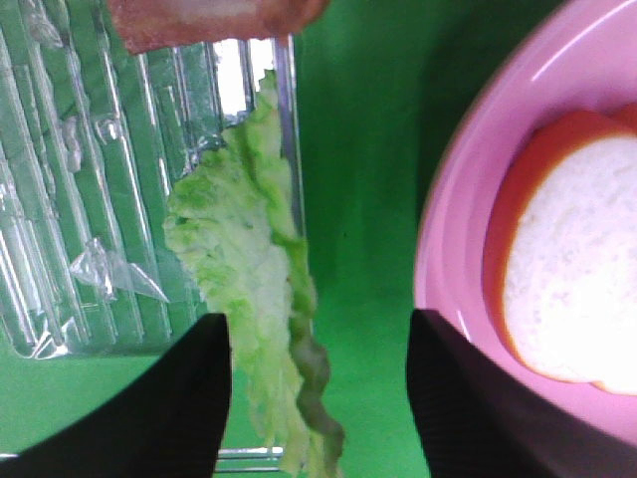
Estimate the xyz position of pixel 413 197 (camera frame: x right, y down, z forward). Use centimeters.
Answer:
(3.4, -0.7, 17.2)

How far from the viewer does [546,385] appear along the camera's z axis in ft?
0.623

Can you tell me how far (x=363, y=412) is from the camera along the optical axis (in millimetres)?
211

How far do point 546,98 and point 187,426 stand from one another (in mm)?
129

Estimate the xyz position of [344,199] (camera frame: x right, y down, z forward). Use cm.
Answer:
(1.0, -0.6, 17.3)

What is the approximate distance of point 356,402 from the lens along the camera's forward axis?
209 millimetres

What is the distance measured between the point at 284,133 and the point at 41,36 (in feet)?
0.265

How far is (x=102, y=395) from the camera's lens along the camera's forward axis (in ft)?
0.691

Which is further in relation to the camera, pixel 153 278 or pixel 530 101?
pixel 153 278

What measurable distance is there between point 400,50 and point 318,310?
99 millimetres

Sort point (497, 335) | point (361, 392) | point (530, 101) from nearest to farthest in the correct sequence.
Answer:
point (530, 101), point (497, 335), point (361, 392)

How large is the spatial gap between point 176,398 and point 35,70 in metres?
0.128

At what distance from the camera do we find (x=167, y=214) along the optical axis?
17.6cm

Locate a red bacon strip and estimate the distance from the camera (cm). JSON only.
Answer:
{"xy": [200, 20], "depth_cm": 14.8}

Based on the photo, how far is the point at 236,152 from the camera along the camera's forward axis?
164 millimetres

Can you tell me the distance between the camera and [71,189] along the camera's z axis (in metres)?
0.174

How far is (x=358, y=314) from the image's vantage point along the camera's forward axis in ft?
0.629

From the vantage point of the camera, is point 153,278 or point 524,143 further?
point 153,278
